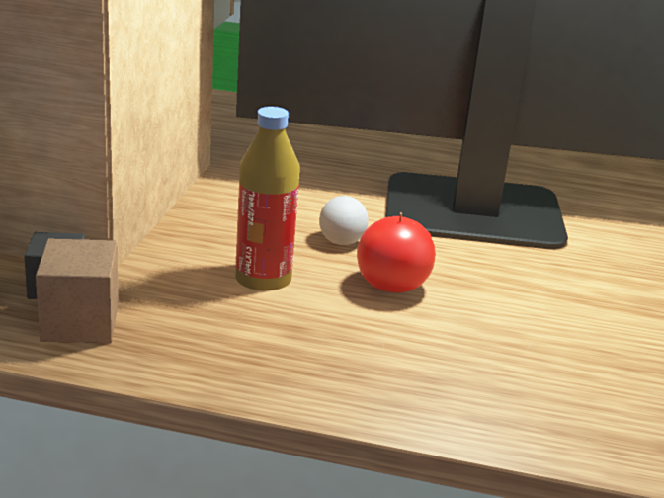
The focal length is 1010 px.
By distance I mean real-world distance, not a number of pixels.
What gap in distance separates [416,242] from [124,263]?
1.041 ft

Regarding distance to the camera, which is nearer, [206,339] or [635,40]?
[206,339]

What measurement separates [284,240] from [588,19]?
17.31 inches

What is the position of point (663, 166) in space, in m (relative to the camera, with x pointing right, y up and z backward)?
(0.479, 0.119, -1.478)

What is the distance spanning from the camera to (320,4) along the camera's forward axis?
1.177 meters

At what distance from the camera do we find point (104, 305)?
0.938 m

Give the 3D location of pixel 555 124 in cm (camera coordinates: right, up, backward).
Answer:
(26.8, 14.9, -122.3)

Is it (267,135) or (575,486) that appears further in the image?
(267,135)

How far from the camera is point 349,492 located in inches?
76.19

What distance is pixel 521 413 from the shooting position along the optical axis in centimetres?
91.5

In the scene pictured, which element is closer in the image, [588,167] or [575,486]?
[575,486]

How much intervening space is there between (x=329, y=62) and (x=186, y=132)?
0.194 meters

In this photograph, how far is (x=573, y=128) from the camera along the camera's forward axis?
122.3 centimetres

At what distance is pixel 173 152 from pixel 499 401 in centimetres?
50.4

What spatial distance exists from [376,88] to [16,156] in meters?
0.432

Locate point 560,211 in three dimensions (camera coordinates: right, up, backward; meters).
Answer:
(0.289, 0.047, -1.287)

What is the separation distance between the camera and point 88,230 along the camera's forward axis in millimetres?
1059

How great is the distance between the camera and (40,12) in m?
0.961

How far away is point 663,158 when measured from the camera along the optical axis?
1.232m

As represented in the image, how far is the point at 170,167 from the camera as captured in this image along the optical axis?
1198mm

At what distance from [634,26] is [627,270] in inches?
10.97

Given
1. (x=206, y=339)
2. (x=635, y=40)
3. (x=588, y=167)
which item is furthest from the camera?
(x=588, y=167)

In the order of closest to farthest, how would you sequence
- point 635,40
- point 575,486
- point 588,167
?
point 575,486 → point 635,40 → point 588,167
